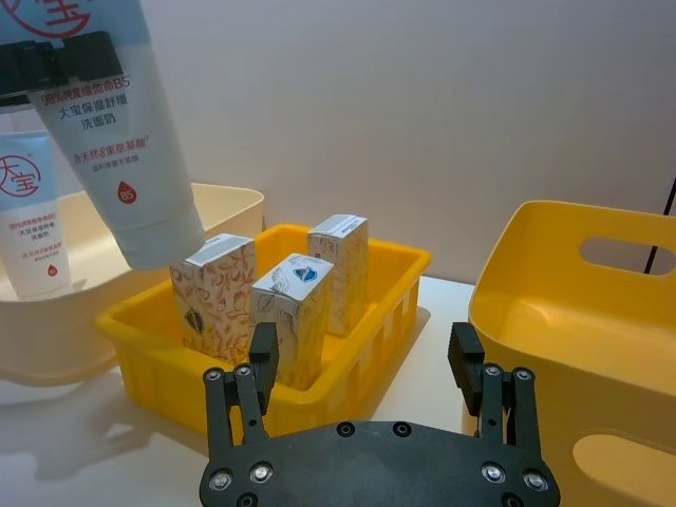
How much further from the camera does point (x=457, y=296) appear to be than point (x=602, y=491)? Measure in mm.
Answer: 283
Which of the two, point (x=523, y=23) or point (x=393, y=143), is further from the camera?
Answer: point (x=393, y=143)
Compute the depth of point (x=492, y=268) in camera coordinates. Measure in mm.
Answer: 300
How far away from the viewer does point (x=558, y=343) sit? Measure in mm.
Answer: 395
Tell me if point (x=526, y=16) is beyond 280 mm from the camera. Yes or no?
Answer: Yes
